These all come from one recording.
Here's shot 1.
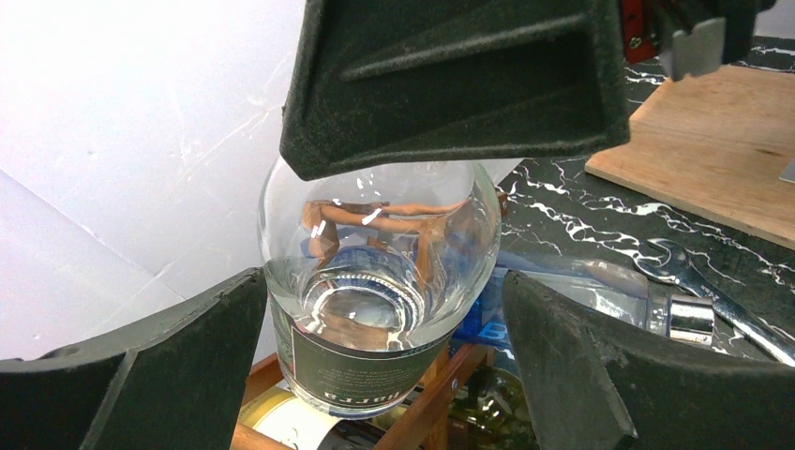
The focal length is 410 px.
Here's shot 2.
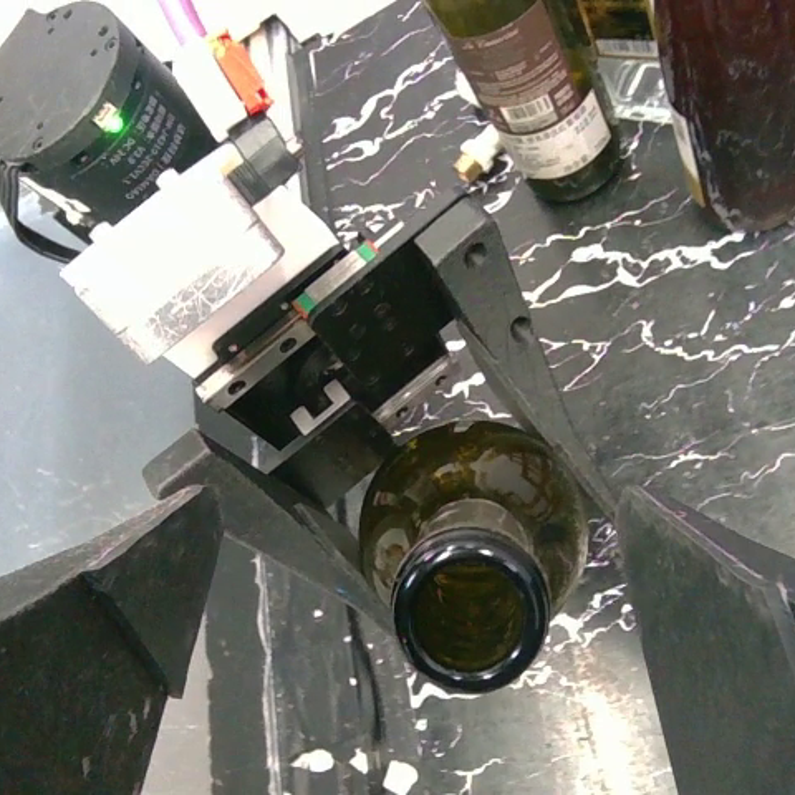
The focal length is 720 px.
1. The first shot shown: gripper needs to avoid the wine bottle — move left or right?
Right.
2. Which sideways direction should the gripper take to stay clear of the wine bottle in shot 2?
Left.
